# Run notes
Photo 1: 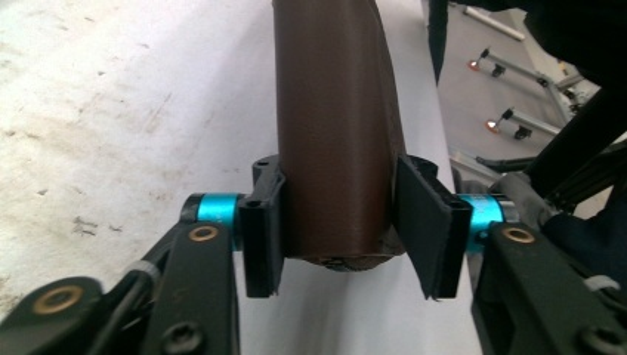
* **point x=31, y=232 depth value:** 107 mm
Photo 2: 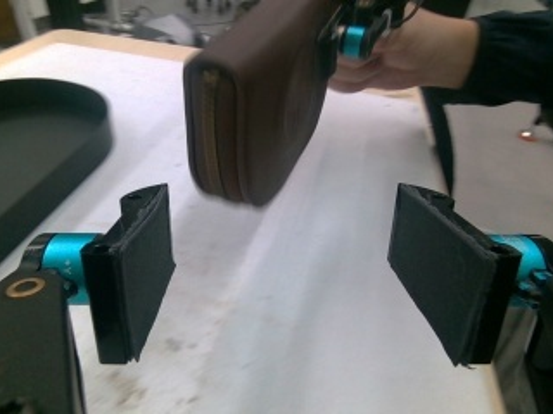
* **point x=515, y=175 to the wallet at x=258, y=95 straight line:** 1991 mm
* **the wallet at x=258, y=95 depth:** 142 mm
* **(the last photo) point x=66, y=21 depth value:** 1148 mm
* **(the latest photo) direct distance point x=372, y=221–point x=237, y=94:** 190 mm
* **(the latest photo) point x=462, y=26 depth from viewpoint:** 323 mm
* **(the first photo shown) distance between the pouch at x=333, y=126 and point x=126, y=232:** 86 mm
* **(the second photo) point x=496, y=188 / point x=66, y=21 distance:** 1786 mm
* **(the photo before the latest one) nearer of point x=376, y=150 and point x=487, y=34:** point x=376, y=150
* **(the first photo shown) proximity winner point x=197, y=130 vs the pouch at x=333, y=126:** the pouch at x=333, y=126
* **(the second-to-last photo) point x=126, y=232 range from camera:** 117 mm
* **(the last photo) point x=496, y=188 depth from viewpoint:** 1686 mm
